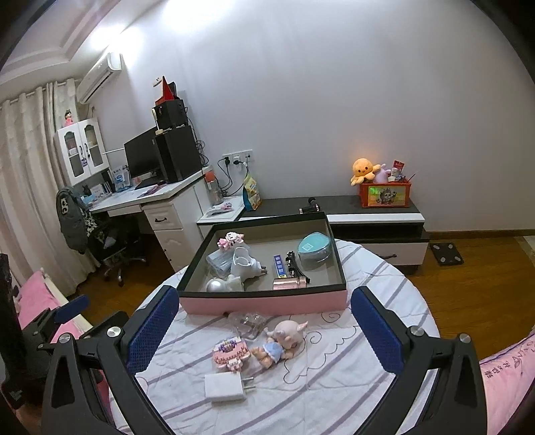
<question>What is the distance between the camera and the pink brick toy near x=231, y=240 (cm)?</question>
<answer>Its depth is about 42 centimeters.</answer>
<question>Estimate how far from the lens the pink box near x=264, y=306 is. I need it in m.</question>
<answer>Its depth is about 0.30 meters.</answer>
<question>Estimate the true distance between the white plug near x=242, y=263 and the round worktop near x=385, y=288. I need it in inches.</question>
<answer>approx 10 inches</answer>
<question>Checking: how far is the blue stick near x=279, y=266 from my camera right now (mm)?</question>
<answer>Around 376 millimeters.</answer>
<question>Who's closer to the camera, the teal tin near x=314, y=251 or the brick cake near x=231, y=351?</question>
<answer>the brick cake</answer>
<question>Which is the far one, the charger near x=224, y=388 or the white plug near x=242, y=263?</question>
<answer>Looks like the white plug.</answer>
